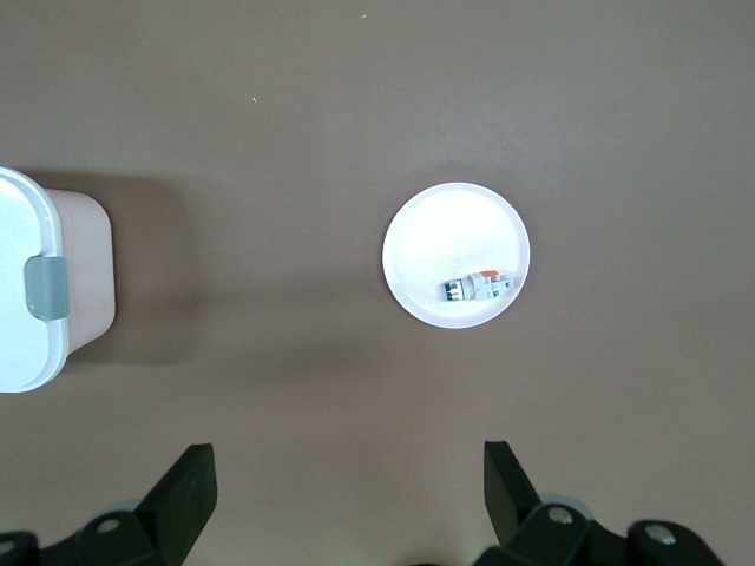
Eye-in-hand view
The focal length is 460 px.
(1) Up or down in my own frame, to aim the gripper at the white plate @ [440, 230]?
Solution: Up.
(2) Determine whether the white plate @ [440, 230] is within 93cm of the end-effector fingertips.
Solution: Yep.
